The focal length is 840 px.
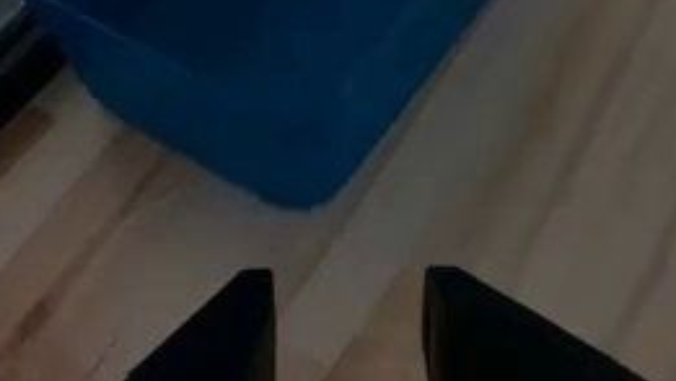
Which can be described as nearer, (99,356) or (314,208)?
(99,356)

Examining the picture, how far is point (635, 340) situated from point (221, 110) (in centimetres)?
14.1

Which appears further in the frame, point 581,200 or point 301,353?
point 581,200

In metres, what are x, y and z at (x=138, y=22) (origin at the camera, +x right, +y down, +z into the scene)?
(-0.082, -0.069, 0.334)

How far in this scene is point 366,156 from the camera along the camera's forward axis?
296mm

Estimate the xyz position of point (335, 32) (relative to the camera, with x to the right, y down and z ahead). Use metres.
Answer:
(-0.002, -0.062, 0.329)

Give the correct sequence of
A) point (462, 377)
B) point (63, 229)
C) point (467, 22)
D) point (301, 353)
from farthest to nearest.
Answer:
point (467, 22) > point (63, 229) > point (301, 353) > point (462, 377)

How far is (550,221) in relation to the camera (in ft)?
0.920

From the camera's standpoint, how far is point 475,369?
0.280 ft

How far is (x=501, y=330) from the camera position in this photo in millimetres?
86

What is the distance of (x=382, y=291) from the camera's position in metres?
0.267

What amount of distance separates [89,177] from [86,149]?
1.3 centimetres

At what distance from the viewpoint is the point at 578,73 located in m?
0.315

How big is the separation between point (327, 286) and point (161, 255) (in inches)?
2.21

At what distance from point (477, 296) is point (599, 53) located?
24.6cm

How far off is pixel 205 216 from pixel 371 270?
0.195 ft

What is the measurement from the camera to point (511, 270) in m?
0.270

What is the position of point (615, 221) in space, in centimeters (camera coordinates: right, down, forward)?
(8.9, 1.0, 28.0)

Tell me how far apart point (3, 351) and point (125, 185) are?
70 mm

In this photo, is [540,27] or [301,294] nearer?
[301,294]

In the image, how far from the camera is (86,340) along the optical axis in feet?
0.852

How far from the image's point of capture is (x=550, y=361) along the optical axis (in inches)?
3.12

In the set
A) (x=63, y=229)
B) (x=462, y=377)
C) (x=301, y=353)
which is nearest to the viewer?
(x=462, y=377)
